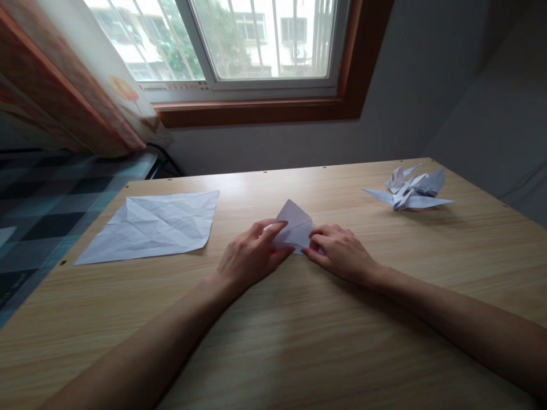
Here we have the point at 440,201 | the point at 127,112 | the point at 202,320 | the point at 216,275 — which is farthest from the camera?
the point at 127,112

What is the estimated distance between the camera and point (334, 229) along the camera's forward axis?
29.3 centimetres

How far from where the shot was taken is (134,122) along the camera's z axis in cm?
81.9

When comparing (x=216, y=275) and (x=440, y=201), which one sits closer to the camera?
(x=216, y=275)

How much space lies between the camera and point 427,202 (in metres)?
0.339

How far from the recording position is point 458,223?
318mm

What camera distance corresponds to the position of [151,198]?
18.64 inches

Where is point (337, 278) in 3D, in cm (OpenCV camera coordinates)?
(10.0, 15.3, 27.1)

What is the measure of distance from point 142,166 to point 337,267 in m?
0.904

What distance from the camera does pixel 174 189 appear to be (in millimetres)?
500

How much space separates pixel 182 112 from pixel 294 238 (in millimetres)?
910

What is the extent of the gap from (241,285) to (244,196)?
10.73 inches

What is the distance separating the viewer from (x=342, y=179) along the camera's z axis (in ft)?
1.580

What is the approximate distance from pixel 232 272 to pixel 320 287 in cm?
13.3

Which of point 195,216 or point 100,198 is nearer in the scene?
point 195,216

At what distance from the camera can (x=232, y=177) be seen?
53.4 centimetres

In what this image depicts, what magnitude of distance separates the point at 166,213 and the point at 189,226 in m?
0.078

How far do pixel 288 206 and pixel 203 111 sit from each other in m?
0.860

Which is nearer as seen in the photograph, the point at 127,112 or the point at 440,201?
the point at 440,201

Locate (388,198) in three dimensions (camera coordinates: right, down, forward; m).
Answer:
(0.255, -0.019, 0.369)

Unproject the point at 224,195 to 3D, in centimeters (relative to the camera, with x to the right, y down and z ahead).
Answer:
(-11.8, -3.1, 47.7)

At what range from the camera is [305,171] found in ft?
1.699

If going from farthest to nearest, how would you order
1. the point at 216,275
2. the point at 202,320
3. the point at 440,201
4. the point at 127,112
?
1. the point at 127,112
2. the point at 440,201
3. the point at 216,275
4. the point at 202,320
